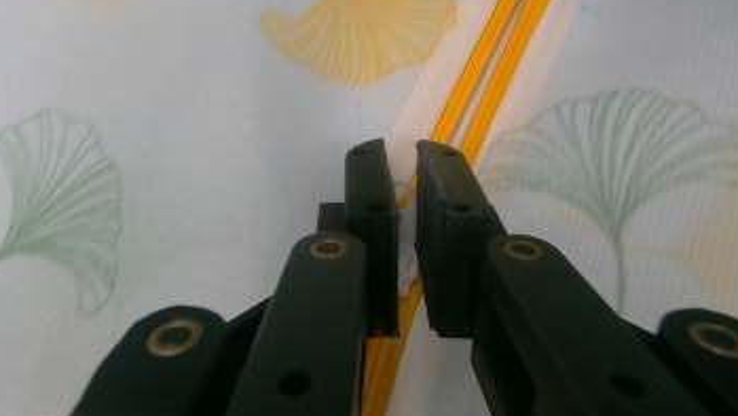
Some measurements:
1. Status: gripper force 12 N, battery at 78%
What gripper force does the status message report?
The reported gripper force is 12 N.
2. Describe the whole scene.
A black gripper with brass-coloured rings at its joints reaches in from the bottom of the view. Between and beyond its jaws, long yellow-orange strands run up toward the top over a whitish surface. The surface is printed with fan-shaped leaves in soft green and yellow.
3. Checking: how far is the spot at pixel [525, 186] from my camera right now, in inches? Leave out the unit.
4.5
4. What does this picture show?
A black two-fingered gripper is positioned over thin yellow-orange strands lying on a pale patterned surface.
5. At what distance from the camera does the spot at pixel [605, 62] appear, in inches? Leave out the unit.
4.8
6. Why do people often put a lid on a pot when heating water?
A lid traps heat, so the water boils sooner and uses less energy.
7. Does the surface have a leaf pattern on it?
Yes, it does.
